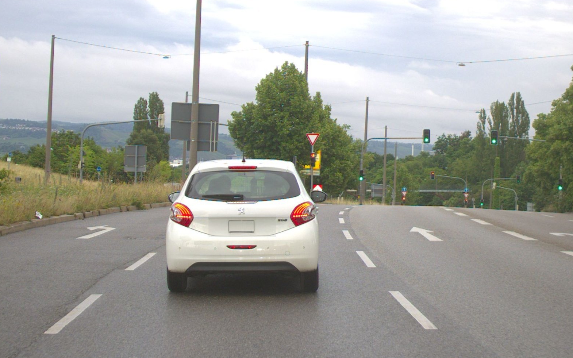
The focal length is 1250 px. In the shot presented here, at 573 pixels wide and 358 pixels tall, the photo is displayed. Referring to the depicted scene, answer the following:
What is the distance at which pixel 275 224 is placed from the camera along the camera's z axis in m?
12.7

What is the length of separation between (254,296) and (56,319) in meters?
2.78

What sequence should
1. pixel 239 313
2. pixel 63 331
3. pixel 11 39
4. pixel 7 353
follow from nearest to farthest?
pixel 7 353 → pixel 63 331 → pixel 239 313 → pixel 11 39

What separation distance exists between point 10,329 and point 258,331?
217 centimetres

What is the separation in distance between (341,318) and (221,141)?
49073 millimetres

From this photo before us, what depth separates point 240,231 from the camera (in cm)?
1270

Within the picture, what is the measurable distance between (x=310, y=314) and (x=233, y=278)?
33.8 inches

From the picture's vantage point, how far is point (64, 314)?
39.4ft

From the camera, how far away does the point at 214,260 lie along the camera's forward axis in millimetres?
12652

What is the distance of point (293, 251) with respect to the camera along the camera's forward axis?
1268 cm

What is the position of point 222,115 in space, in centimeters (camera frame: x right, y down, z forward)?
(-313, -305, 6077)

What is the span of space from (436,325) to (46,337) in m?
3.49

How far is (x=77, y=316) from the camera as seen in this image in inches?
467

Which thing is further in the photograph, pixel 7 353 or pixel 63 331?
pixel 63 331

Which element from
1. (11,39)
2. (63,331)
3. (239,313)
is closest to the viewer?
(63,331)

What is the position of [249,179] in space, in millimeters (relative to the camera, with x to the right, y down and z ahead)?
(-381, 4, 12743)

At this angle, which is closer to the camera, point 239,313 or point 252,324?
point 252,324

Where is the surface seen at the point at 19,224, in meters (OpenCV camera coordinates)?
(-5.23, 0.90, 24.52)

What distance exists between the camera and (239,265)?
12.6 m

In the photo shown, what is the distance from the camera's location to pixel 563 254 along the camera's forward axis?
1996 centimetres

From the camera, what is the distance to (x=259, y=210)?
12.8 meters

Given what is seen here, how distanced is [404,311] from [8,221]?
44.9 ft

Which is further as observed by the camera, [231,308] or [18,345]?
[231,308]
